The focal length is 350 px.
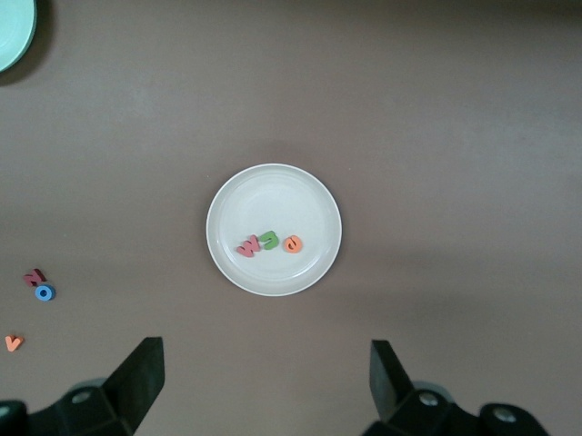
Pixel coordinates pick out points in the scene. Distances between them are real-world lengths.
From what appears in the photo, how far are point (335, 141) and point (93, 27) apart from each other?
15.02 inches

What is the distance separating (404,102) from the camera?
0.514m

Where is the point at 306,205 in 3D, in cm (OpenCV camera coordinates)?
(1.9, -2.0, 52.7)

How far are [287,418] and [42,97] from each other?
2.067 ft

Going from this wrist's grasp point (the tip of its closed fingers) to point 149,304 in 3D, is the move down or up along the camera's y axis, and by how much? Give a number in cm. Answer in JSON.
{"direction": "down", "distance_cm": 7.6}

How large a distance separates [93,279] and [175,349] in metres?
0.170

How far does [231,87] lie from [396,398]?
1.584 feet

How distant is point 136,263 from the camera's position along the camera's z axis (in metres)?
0.546

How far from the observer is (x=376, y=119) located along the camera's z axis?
20.37 inches

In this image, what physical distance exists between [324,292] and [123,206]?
33.6 centimetres

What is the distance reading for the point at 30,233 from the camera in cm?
53.6

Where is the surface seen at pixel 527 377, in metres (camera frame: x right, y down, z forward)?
(0.390, 0.263, 0.579)

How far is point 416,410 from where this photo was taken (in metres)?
0.100

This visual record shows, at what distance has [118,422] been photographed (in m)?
0.091

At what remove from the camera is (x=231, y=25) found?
496mm

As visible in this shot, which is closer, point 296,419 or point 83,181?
point 83,181

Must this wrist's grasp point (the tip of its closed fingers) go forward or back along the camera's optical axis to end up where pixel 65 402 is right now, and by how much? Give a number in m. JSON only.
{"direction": "back", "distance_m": 0.062}

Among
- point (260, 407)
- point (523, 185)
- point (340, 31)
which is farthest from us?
point (260, 407)

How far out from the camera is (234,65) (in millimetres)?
504

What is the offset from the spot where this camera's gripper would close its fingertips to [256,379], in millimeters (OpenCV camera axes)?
(-49, 204, 413)

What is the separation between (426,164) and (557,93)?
217mm

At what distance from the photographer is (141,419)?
0.125 meters

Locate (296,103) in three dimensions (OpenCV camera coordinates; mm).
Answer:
(5, -170, 512)

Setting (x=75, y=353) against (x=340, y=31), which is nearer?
(x=340, y=31)

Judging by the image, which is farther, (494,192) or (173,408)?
(173,408)

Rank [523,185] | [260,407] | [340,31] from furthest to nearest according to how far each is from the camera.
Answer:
[260,407] > [523,185] > [340,31]

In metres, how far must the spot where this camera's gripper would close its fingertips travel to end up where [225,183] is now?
0.364
